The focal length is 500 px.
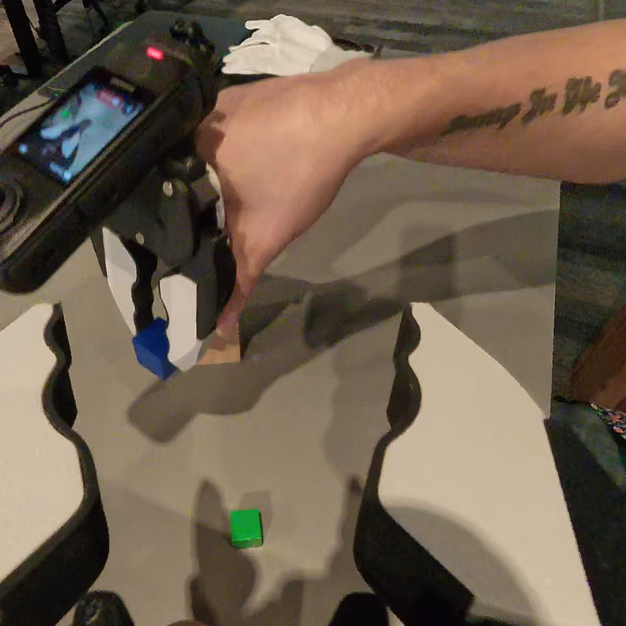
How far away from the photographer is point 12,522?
0.061 meters

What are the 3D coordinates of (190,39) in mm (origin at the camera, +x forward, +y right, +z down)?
(202, -52, -110)

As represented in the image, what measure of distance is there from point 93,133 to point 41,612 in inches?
6.47

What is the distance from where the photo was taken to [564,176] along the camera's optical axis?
347mm

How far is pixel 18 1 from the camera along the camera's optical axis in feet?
7.157

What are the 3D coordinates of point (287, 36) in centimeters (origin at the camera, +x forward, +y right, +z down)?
(75.4, -4.8, -40.2)

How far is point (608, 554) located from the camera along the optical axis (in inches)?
2.77

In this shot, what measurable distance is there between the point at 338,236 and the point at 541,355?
0.741 ft

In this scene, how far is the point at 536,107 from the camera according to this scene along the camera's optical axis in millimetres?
296

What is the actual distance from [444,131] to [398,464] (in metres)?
0.238

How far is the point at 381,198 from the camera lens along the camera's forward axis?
0.605 m

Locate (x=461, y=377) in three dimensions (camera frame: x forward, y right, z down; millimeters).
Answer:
(101, 27, 13)

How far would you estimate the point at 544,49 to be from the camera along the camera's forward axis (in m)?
0.292

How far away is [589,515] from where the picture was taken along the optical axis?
2.98 inches

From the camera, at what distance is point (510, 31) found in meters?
2.953
